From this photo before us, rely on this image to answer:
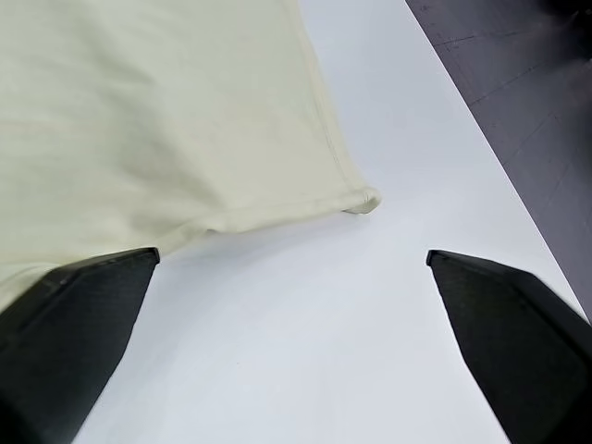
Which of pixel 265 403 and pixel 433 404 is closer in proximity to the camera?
pixel 265 403

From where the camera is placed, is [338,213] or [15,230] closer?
[15,230]

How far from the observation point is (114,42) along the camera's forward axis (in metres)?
0.174

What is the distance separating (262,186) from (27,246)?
0.127 meters

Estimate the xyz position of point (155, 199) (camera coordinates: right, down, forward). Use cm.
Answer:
(-7.9, -2.2, 16.0)

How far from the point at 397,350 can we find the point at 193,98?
23.4 centimetres

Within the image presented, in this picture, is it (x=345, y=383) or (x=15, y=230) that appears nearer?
(x=15, y=230)

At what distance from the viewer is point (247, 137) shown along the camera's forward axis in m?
0.202

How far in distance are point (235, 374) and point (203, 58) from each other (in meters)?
0.212

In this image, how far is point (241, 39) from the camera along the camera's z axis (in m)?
0.225

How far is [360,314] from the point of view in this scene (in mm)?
209

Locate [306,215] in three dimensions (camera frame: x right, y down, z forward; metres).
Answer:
(0.008, -0.015, 0.202)

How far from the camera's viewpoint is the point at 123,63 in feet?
0.567

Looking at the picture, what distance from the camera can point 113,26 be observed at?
0.176 meters

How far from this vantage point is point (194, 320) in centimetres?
15.5

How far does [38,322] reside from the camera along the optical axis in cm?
5.2

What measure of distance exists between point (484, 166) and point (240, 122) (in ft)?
1.021

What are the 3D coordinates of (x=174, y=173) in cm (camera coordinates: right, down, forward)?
(-7.3, -3.8, 16.9)

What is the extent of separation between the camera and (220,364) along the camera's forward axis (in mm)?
155

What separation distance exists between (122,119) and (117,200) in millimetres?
51

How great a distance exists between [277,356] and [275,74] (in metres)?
0.216
